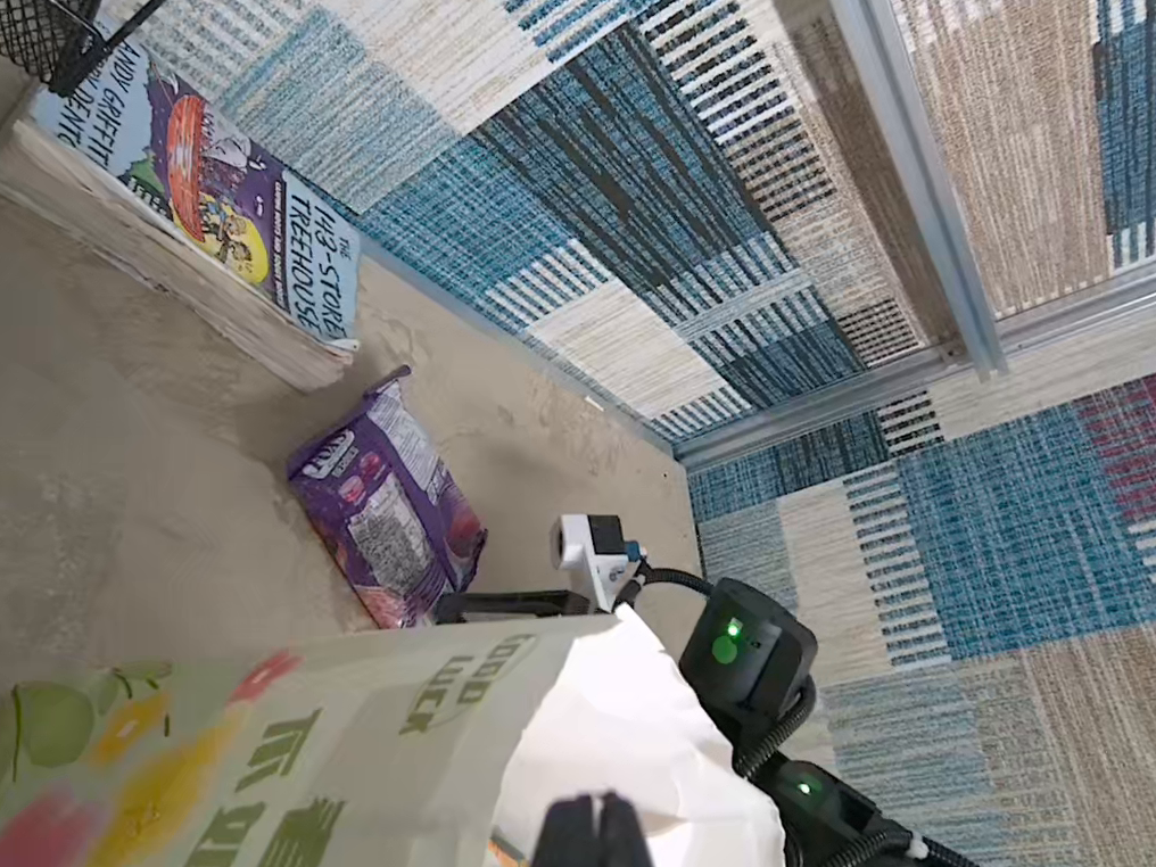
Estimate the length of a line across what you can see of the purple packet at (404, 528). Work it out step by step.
Actual span ≈ 12.1 cm
Endpoints: (346, 418), (440, 595)
Span in the image = √((440 − 346)² + (595 − 418)²) = 200 px
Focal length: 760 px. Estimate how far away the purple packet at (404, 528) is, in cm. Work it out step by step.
Depth = focal length × actual span ÷ span in the image = 760 × 12.1 ÷ 200 = 46.0 cm
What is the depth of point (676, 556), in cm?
88.7
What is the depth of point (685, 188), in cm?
63.7
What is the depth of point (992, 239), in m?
0.720
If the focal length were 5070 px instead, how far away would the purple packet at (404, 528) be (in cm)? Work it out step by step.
Depth = focal length × actual span ÷ span in the image = 5070 × 12.1 ÷ 200 = 306.7 cm
